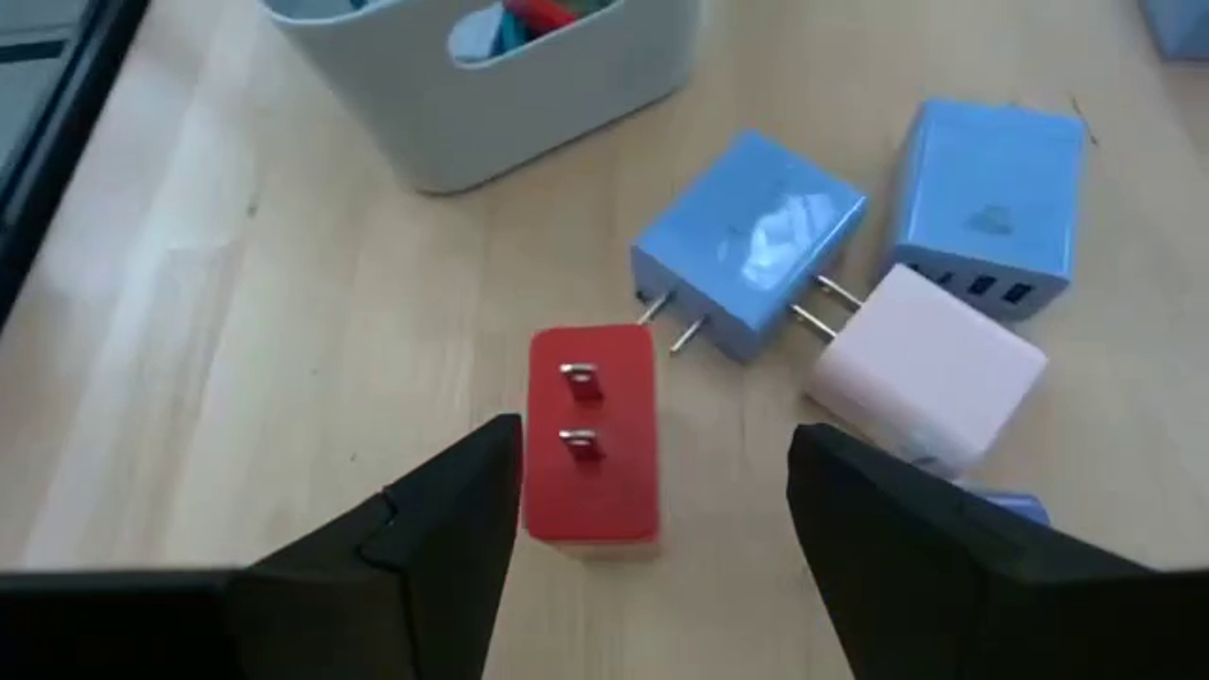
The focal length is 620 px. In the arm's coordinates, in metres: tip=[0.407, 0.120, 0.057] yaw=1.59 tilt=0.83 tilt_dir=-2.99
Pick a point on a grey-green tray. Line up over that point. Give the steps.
Grey-green tray: pixel (569, 95)
Going straight down, the gripper lands at: (676, 510)
Offset right in the picture ~ -0.027 m
Offset up in the picture ~ 0.132 m
Picture right, in the arm's axes = (cos(yaw), sin(yaw)) = (cos(1.59), sin(1.59)) = (-0.019, 1.000)
Picture up, in the arm's axes = (-sin(yaw), cos(yaw)) = (-1.000, -0.019)
Move = offset right * picture right + offset up * picture up = -0.027 * (-0.019, 1.000) + 0.132 * (-1.000, -0.019) = (-0.131, -0.030) m
Target = tip + move = (0.407, 0.120) + (-0.131, -0.030) = (0.276, 0.090) m
Length of the move = sqrt((-0.131)**2 + (-0.030)**2) = 0.134 m
Lined up before the move (within 0.02 m)? 0.134 >= 0.02, so no
